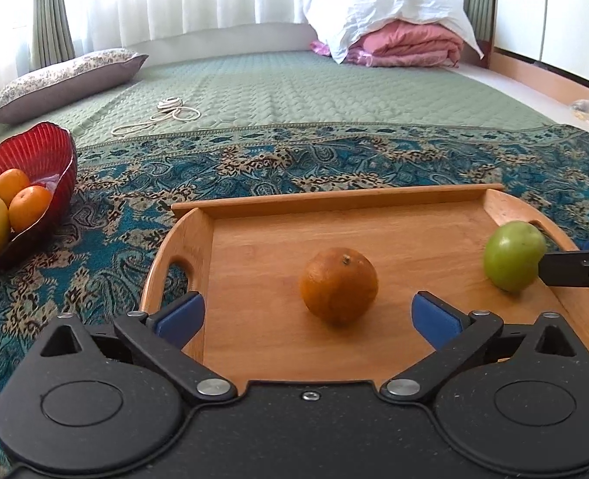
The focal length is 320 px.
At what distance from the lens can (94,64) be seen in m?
0.89

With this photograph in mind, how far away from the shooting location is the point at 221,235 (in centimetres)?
29.8

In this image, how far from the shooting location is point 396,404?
0.188 ft

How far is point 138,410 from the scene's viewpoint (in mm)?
52

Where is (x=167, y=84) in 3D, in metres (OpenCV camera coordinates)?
(-0.426, -0.500, 0.921)

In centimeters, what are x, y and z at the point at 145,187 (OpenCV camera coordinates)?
(-19.2, -6.3, 38.1)

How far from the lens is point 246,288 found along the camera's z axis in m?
0.25

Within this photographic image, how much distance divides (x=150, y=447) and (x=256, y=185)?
35.0 centimetres

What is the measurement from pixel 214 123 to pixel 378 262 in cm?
42.5

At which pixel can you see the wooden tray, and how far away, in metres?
(399, 202), 0.329 metres

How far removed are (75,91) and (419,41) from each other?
1.35 m

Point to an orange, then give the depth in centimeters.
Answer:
(338,285), 20.0 centimeters

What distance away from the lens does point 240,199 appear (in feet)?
1.02

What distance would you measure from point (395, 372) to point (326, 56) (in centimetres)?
141.0

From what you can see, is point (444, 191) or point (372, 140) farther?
point (372, 140)

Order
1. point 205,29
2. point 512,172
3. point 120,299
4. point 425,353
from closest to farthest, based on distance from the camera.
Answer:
point 425,353 → point 120,299 → point 512,172 → point 205,29

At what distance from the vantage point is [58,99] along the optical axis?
34.16 inches

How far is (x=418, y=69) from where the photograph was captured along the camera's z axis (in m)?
1.08

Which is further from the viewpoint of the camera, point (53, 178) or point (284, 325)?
point (53, 178)
